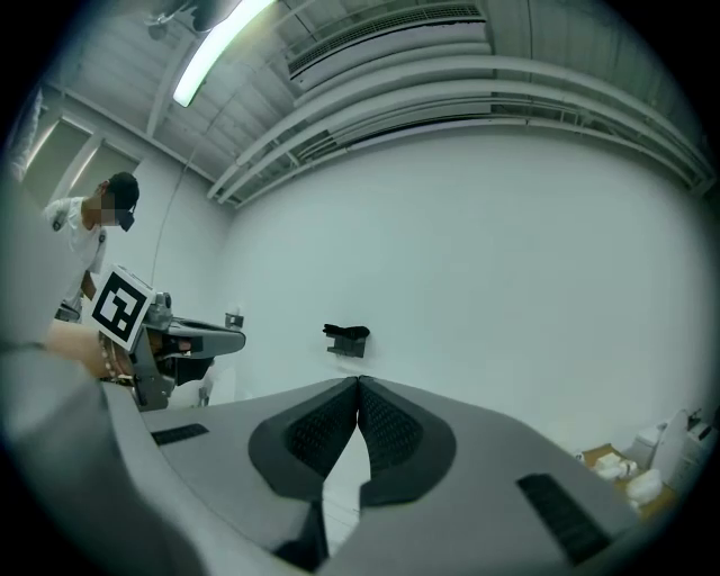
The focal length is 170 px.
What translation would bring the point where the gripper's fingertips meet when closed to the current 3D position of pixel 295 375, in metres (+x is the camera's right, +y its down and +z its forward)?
(-0.373, 0.447, 0.808)

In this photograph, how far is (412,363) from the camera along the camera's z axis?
0.674 meters

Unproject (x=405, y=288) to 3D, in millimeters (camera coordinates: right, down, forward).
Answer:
(217, -10, 787)

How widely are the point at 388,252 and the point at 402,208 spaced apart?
298 millimetres

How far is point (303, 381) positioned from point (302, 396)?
3.181 feet

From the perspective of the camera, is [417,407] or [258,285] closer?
[417,407]

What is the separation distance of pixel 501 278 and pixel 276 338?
1.315 m

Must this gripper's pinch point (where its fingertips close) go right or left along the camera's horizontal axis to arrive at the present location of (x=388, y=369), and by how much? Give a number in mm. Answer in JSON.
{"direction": "right", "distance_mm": 136}

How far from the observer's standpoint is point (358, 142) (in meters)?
1.170

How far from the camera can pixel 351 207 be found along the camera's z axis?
1.102 metres

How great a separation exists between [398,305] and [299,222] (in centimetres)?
107.8

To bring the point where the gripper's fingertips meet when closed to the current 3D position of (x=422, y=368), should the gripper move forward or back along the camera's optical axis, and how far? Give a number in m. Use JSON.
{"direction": "forward", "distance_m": 0.544}

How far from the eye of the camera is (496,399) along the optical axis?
0.482m

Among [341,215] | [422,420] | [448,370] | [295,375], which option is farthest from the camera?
[341,215]

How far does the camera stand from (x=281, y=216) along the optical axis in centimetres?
148.8

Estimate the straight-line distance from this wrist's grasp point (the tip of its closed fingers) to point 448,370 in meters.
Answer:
0.671

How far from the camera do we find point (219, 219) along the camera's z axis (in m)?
2.042

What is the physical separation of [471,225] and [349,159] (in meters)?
1.229

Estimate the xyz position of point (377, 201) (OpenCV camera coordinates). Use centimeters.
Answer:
(11.5, -57.3, 101.9)

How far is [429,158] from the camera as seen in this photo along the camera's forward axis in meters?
0.947

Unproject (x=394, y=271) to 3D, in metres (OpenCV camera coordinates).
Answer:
(0.174, -0.095, 0.836)

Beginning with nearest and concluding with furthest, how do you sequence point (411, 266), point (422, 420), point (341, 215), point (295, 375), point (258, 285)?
point (422, 420)
point (411, 266)
point (295, 375)
point (341, 215)
point (258, 285)

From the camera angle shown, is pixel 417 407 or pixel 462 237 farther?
pixel 462 237

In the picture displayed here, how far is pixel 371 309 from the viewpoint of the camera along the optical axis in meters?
0.829

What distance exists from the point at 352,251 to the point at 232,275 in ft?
5.066

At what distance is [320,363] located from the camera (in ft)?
2.839

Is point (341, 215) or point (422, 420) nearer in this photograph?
point (422, 420)
